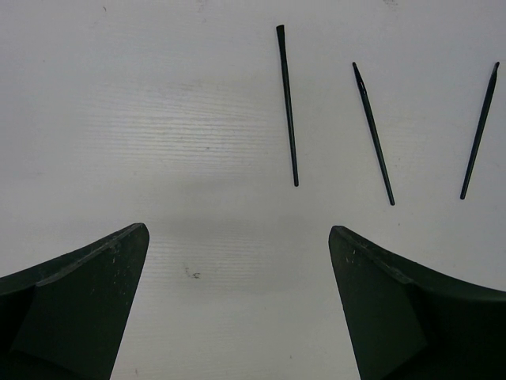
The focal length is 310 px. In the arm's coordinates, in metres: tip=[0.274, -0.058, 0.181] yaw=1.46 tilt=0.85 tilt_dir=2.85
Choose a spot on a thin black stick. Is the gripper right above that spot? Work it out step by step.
Thin black stick: pixel (487, 102)
Going straight down, the gripper lands at: (213, 203)
Offset right in the image ~ 0.312 m
Offset up in the image ~ 0.113 m
Image right, in the arm's axes = (cos(yaw), sin(yaw)) = (cos(1.46), sin(1.46)) = (0.111, 0.994)
Image up, in the arm's axes = (-sin(yaw), cos(yaw)) = (-0.994, 0.111)
Move = offset right * image right + offset up * image up = 0.312 * (0.111, 0.994) + 0.113 * (-0.994, 0.111) = (-0.078, 0.323) m
New position = tip + move = (0.274, -0.058) + (-0.078, 0.323) = (0.196, 0.265) m
Length of the move = sqrt((-0.078)**2 + 0.323**2) = 0.332 m
Lined up (within 0.02 m)? 0.332 >= 0.02, so no
